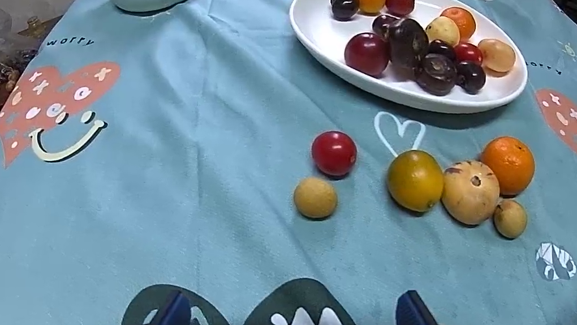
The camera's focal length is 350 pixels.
Does the right half of the photo contain more or less of the small tan fruit near x=472, y=187 than the left half?
More

Swiping on a touchscreen showing this image from the small tan fruit near x=472, y=187 straight over to the red tomato near x=334, y=151, would the swipe go left or right?
Left

